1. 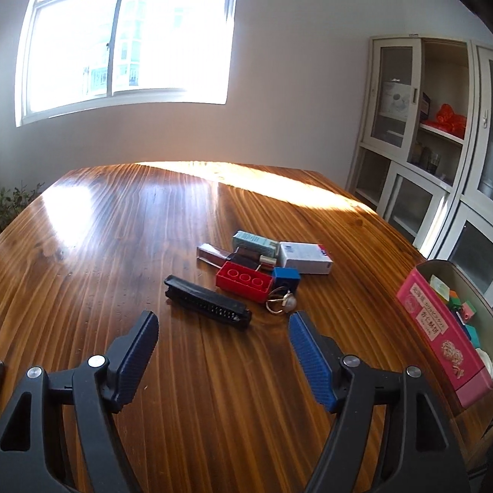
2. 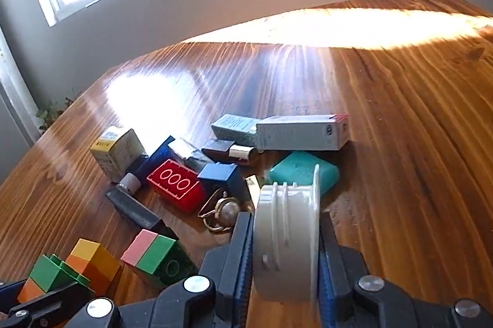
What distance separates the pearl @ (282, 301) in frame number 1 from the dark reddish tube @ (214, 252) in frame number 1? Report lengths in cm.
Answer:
Looks like 11.4 centimeters.
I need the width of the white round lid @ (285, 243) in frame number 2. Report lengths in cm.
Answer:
Approximately 2.1 centimeters.
